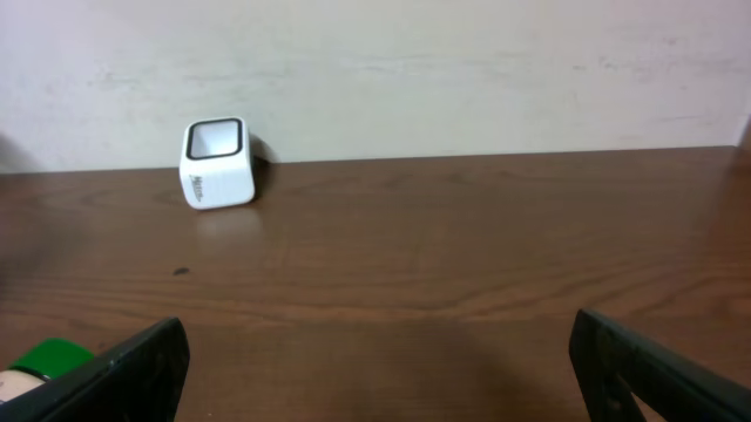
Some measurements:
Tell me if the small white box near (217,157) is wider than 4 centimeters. yes
